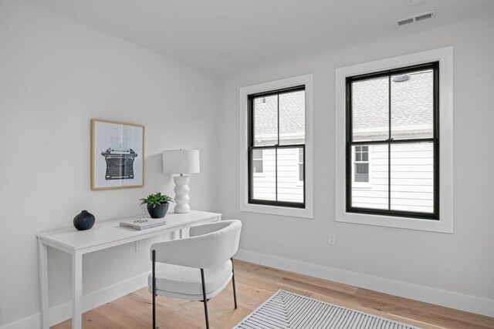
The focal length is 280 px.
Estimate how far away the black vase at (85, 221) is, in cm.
227.3
